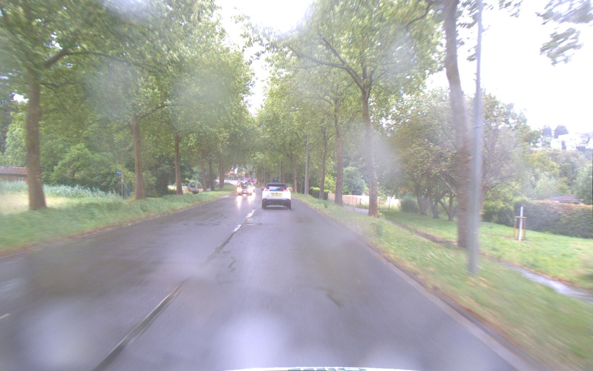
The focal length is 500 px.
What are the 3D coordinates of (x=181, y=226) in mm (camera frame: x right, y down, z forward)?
(-4184, 1448, 17428)

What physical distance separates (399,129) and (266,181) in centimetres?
2010

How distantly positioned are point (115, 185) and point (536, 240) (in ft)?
148

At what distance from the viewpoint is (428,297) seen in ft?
22.9

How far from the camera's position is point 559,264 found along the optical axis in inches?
787

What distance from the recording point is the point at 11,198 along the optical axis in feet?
132

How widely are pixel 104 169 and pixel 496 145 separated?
4166cm

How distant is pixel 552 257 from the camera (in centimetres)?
2209

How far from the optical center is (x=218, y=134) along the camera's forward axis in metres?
45.8

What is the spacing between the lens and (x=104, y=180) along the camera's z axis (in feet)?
189

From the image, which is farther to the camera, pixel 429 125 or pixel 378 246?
pixel 429 125

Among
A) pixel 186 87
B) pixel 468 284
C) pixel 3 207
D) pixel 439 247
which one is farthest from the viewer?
pixel 3 207

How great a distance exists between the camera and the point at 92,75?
2584cm

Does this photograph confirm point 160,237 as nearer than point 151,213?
Yes

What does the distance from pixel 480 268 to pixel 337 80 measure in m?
23.0

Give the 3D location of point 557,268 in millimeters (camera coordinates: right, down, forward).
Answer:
(9796, 3127, 19089)

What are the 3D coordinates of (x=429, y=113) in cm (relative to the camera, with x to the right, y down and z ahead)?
(938, -483, 3643)

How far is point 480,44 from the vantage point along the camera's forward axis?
7.99 metres

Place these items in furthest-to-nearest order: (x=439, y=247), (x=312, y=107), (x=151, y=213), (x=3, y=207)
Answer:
(x=312, y=107)
(x=3, y=207)
(x=151, y=213)
(x=439, y=247)

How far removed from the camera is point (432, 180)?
3832 centimetres

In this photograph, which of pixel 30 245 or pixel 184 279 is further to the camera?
pixel 30 245

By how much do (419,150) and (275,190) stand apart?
11.8 meters

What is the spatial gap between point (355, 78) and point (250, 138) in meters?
42.0
